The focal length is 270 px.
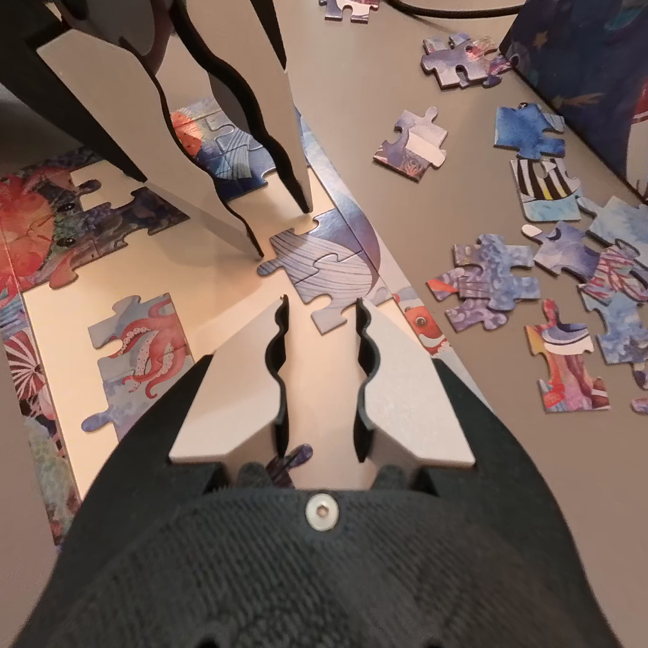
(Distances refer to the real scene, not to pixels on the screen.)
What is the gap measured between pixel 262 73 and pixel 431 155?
0.388 feet

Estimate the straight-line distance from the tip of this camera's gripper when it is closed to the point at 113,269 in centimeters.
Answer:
12.6

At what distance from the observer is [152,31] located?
11.4 centimetres

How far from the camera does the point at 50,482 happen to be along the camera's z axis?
133 mm

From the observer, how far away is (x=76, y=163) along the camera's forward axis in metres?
0.18

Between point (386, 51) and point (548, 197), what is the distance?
16.1cm

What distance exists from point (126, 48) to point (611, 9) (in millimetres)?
251

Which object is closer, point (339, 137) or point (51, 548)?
point (51, 548)

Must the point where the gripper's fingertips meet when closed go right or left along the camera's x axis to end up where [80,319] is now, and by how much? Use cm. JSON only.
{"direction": "left", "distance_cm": 13.7}

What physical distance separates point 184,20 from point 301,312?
0.12m

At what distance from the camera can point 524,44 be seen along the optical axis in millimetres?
189

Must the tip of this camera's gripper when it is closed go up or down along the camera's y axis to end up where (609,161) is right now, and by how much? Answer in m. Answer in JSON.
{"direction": "up", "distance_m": 0.093}

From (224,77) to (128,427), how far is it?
169 millimetres

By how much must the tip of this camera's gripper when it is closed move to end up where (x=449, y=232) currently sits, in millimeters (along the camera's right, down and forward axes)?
(78, -43, 17)

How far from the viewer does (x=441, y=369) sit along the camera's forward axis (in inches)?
3.45

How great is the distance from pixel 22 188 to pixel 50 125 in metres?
0.05

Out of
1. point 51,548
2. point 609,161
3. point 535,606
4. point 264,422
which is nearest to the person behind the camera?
point 535,606

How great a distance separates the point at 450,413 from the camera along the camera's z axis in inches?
2.88

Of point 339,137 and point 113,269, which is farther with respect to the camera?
point 339,137

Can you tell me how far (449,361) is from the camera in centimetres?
14.9

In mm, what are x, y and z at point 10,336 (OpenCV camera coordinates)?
(-174, 7, 151)

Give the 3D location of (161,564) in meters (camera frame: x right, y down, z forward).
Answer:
(-0.026, 0.038, 0.043)

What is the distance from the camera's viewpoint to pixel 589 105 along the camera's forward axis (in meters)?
0.18

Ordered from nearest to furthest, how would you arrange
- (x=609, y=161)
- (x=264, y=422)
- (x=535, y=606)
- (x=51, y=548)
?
1. (x=535, y=606)
2. (x=264, y=422)
3. (x=51, y=548)
4. (x=609, y=161)

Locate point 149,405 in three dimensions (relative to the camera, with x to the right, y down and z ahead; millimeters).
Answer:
(-91, 43, 142)

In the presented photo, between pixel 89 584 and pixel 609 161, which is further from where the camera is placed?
pixel 609 161

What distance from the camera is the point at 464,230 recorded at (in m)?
0.17
